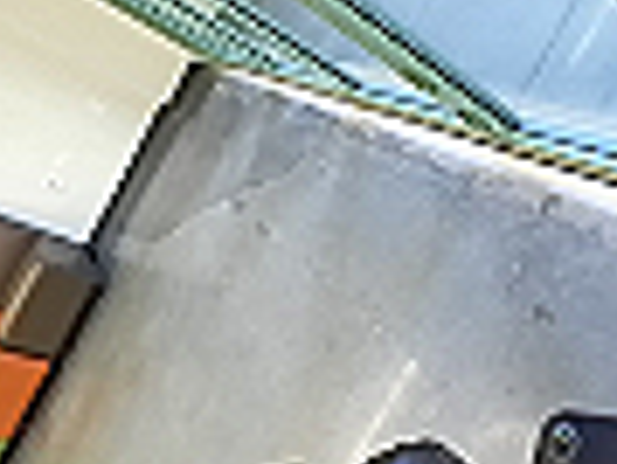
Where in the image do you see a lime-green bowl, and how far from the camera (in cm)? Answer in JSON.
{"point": null, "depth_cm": null}
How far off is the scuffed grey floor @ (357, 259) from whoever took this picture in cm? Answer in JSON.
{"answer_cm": 206}
